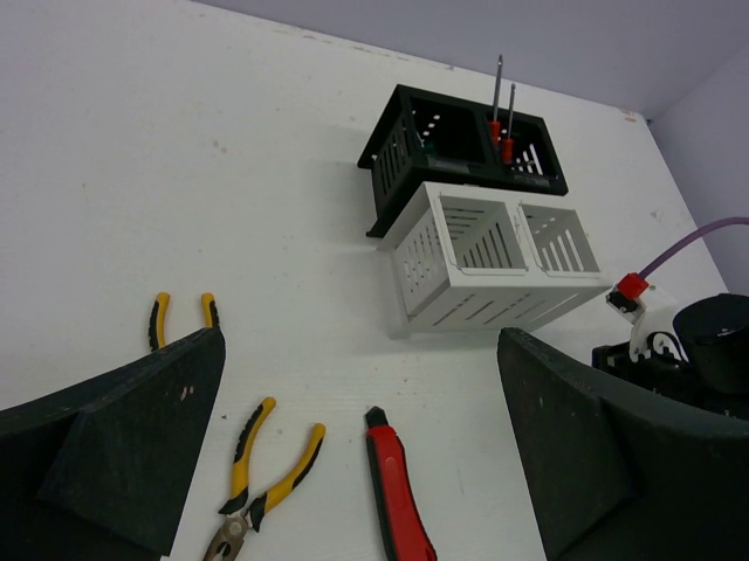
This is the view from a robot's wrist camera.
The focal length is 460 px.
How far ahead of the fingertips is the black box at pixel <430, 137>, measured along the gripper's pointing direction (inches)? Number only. 14.3
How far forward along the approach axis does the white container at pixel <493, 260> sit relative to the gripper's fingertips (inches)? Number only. 8.3
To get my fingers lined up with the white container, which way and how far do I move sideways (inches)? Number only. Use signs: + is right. +4.5
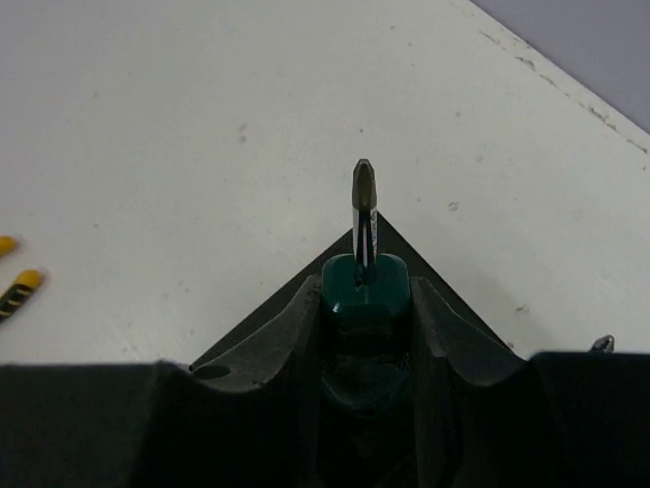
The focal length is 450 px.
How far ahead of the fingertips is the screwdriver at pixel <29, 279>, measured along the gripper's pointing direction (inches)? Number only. 4.0
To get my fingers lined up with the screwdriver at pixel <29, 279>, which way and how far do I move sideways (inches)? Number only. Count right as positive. -9.6
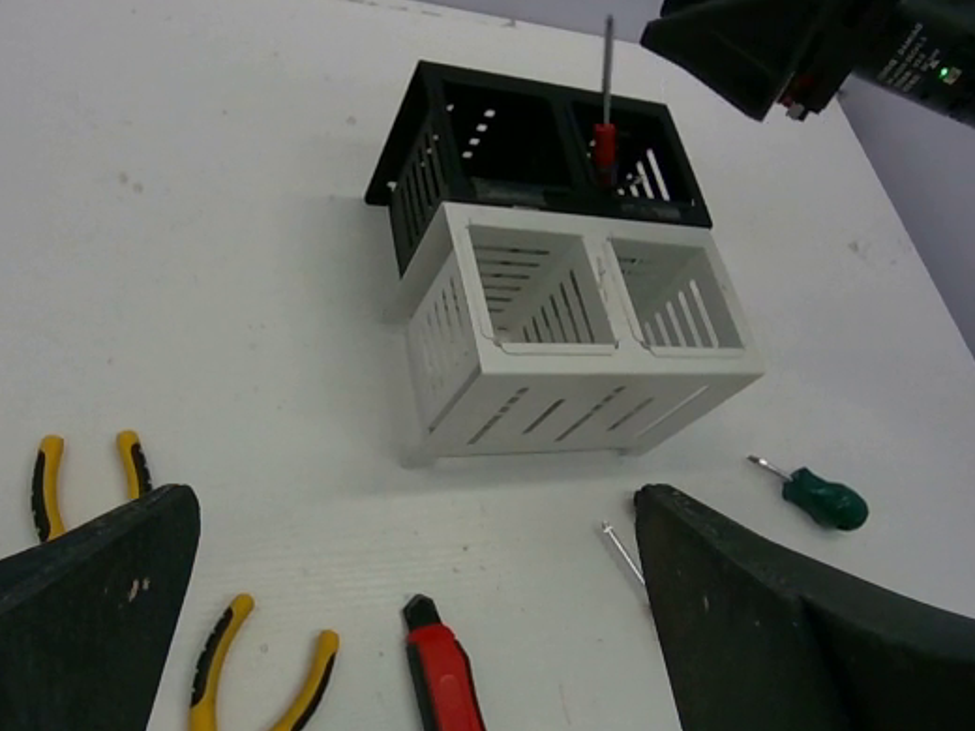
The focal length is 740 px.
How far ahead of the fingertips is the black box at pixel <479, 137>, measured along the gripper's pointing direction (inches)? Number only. 14.5
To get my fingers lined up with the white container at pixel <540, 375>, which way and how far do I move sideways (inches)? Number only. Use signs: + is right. +2.2
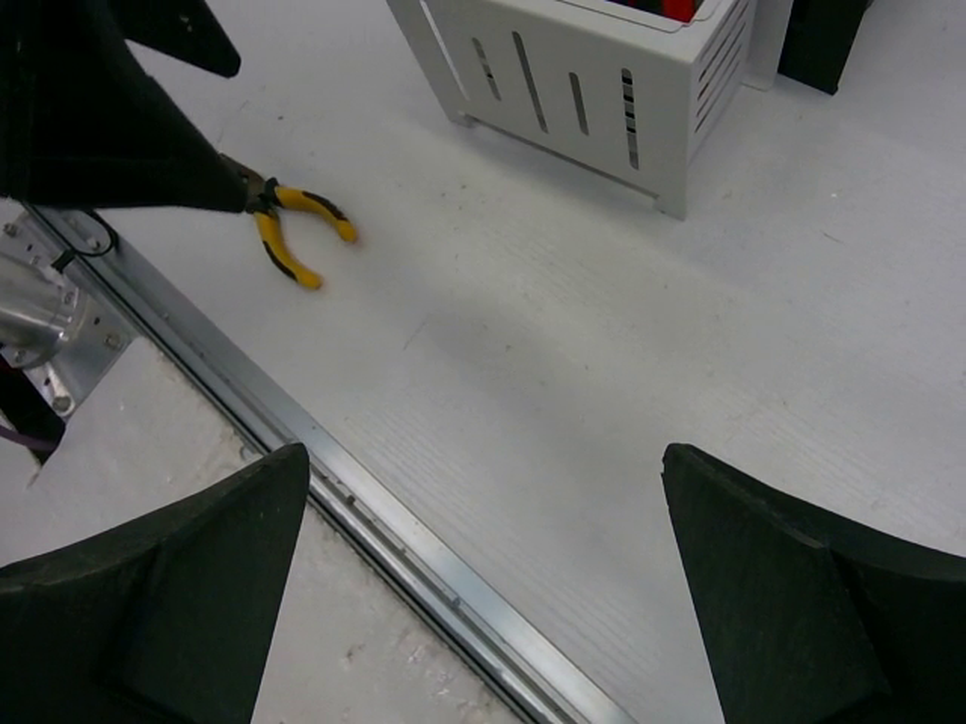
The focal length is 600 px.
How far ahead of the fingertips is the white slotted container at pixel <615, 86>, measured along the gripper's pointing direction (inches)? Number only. 7.9
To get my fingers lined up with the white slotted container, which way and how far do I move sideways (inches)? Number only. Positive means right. +2.5
